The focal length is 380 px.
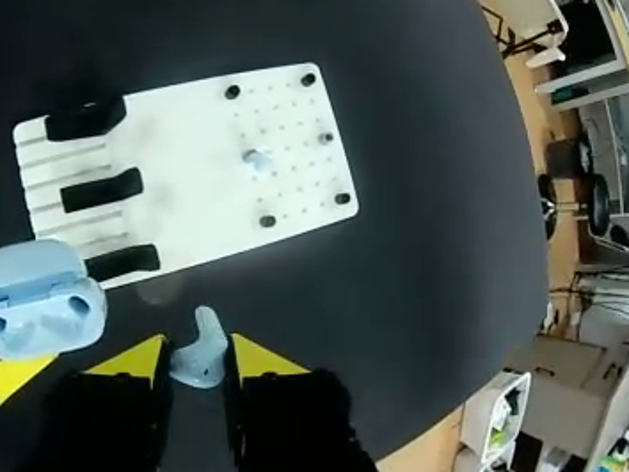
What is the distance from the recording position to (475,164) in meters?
0.47

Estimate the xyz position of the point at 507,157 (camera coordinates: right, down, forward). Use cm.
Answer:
(30.0, -10.8, 50.8)

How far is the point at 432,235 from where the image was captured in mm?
433

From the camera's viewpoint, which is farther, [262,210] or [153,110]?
[262,210]

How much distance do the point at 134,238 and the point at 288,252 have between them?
0.460 feet

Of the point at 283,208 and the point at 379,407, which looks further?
the point at 379,407

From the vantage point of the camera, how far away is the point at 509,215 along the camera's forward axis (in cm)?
50.9

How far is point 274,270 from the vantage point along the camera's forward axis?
345 millimetres

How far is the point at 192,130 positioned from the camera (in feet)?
0.98

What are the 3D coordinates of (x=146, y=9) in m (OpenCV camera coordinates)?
(-0.146, -0.214, 0.280)

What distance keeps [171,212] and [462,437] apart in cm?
173.6

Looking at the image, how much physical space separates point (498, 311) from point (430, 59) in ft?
1.18

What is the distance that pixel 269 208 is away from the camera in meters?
0.33

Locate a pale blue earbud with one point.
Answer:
(198, 352)

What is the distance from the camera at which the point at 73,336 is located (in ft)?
0.35

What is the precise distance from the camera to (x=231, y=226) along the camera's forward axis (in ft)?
1.05

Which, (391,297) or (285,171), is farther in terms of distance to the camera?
(391,297)

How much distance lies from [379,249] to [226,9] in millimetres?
290
